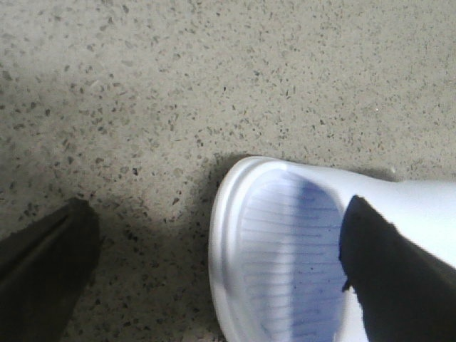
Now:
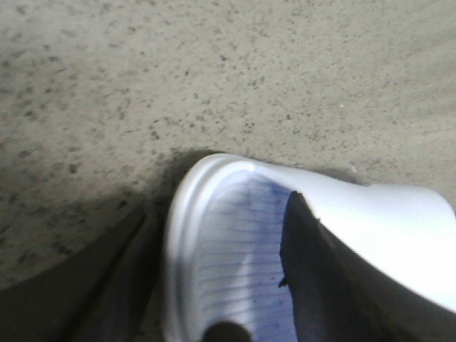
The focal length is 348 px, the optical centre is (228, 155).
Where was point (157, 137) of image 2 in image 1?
[202, 144]
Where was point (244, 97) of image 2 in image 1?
[277, 106]
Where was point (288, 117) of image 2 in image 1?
[321, 122]
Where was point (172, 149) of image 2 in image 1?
[214, 154]
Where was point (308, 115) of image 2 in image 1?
[342, 120]
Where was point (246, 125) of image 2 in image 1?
[281, 130]
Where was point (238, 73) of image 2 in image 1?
[271, 85]
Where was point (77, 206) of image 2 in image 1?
[139, 202]
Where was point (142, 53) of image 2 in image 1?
[186, 74]
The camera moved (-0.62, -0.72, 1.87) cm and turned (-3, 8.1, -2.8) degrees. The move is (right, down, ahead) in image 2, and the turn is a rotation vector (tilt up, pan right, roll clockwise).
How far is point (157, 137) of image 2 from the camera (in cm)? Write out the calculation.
Match in image 1: (202, 144)
Lens distortion: small
Without the rotation = (202, 144) rotated by (3, -8.1, 2.8) degrees = (153, 123)
Shift in y = 123 - 137 = -14 px
Pixels from centre = 123 - 155 = -32 px
Depth = (focal length * move down - pixels from centre * move ahead) / shift = (348 * (-0.72) - (-32) * 1.87) / (-14) = (-250.56 - (-59.84)) / (-14) = -190.72 / (-14) = 13.6 cm
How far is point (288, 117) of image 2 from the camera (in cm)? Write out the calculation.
Match in image 1: (321, 122)
Lens distortion: small
Without the rotation = (321, 122) rotated by (3, -8.1, 2.8) degrees = (272, 108)
Shift in x = 272 - 288 = -16 px
Pixels from centre = 272 - 228 = 44 px
Depth = (focal length * move right - pixels from centre * move ahead) / shift = (348 * (-0.62) - 44 * 1.87) / (-16) = (-215.76 - 82.28) / (-16) = -298.04 / (-16) = 18.6 cm
